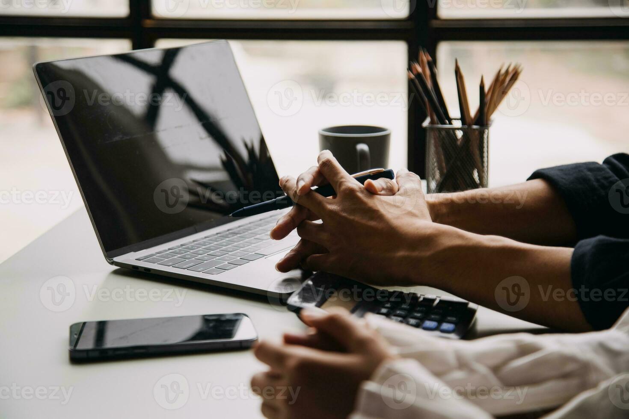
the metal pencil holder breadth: 0.083 m
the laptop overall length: 0.313 m
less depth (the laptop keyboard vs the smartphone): The smartphone
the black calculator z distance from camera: 0.739 m
